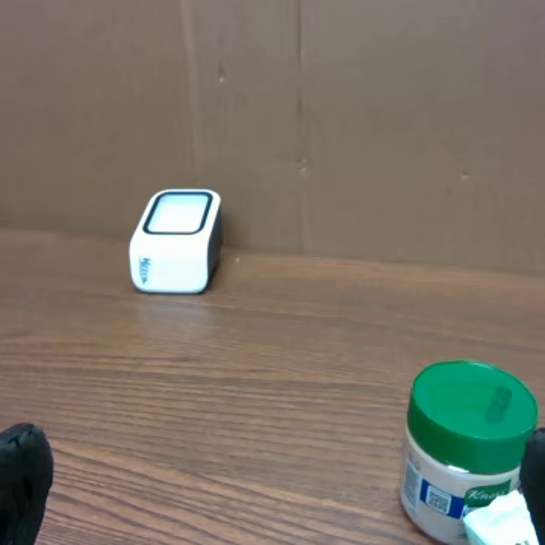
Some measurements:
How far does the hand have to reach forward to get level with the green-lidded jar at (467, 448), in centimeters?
Around 11.1 cm to go.

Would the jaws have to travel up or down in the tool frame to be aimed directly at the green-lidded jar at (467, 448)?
Move down.

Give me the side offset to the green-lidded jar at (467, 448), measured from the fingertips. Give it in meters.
0.087 m to the right, more or less.

